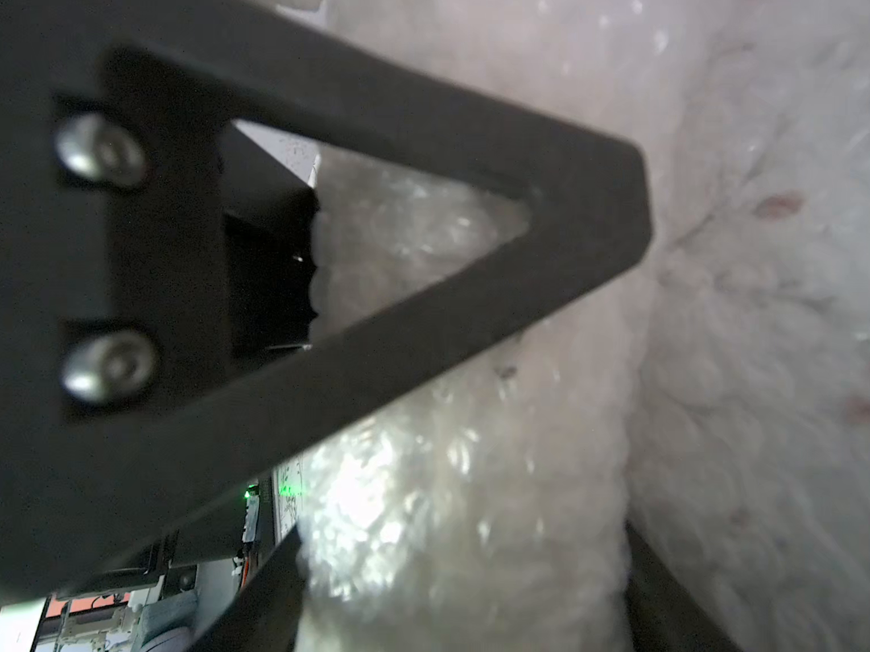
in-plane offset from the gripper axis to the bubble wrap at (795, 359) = 60 mm to the right and 48 mm up
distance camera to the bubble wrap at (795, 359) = 69 mm
